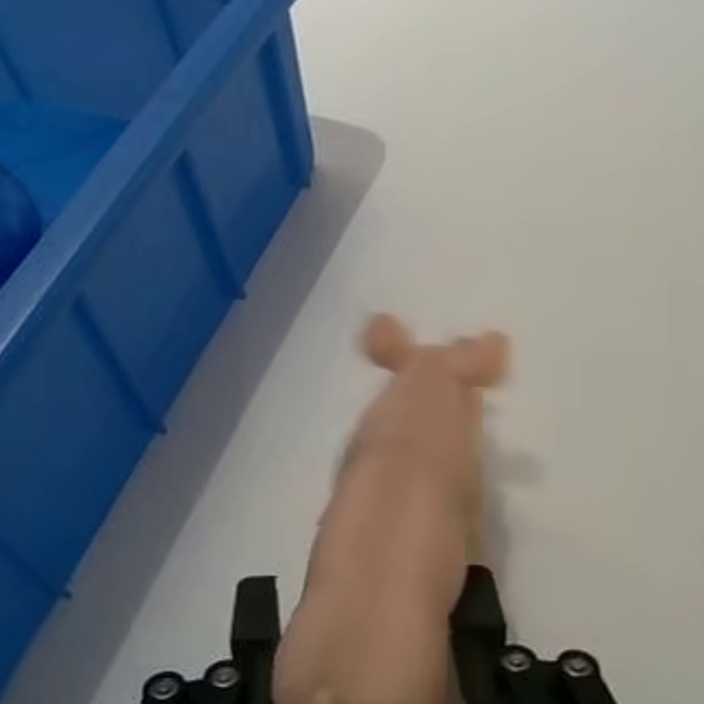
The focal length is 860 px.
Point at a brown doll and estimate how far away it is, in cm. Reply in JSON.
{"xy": [359, 689], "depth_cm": 14.8}
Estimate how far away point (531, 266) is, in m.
0.241
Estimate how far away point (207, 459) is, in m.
0.218
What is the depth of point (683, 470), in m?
0.200
